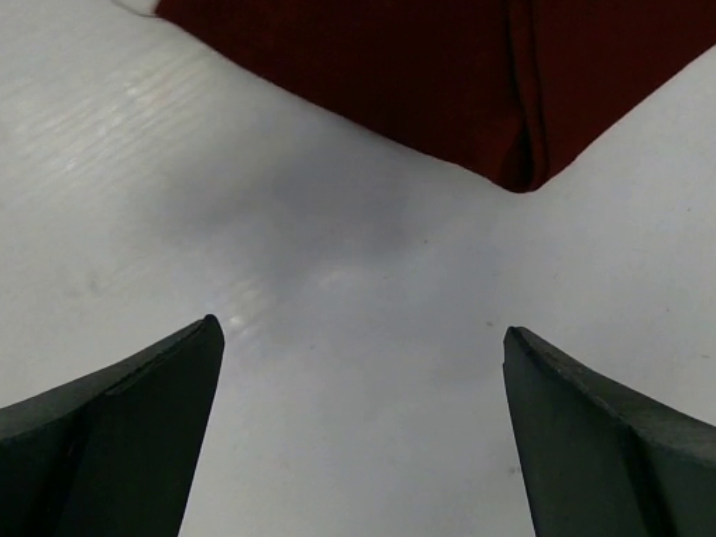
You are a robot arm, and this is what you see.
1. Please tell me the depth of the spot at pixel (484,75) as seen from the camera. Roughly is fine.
21 centimeters
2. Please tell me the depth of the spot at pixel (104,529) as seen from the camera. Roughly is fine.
9 centimeters
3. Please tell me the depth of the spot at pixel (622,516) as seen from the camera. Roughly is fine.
7 centimeters
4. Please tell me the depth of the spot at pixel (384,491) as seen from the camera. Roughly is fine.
26 centimeters
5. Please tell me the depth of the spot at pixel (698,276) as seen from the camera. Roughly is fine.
26 centimeters
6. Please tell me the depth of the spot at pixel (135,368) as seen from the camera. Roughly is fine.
11 centimeters
